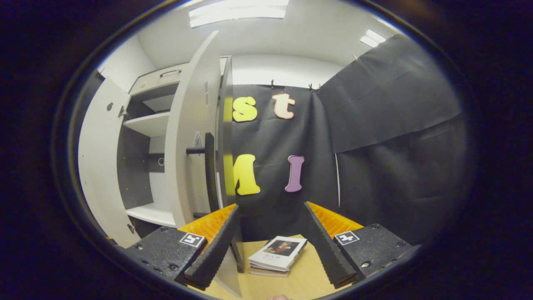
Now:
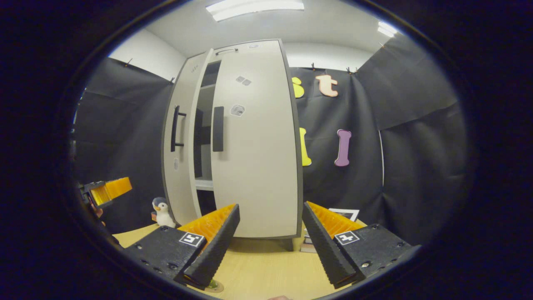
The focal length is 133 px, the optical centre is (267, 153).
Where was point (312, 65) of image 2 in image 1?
[271, 82]
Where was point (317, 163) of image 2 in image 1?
[266, 190]
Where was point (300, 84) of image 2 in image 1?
[253, 105]
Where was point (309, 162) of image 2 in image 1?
[257, 190]
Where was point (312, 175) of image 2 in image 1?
[261, 202]
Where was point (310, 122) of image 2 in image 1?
[260, 148]
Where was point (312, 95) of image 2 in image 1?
[266, 117]
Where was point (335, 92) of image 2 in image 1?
[291, 114]
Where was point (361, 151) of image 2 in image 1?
[315, 176]
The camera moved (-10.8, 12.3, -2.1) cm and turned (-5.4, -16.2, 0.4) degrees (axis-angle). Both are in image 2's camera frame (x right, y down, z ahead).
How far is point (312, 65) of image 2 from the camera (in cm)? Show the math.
Same point in image 1: (271, 82)
Lens distortion: too large to triangulate
Estimated depth ≈ 95.2 cm
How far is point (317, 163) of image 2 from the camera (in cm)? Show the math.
Same point in image 1: (266, 190)
Lens distortion: too large to triangulate
Estimated depth ≈ 86.7 cm
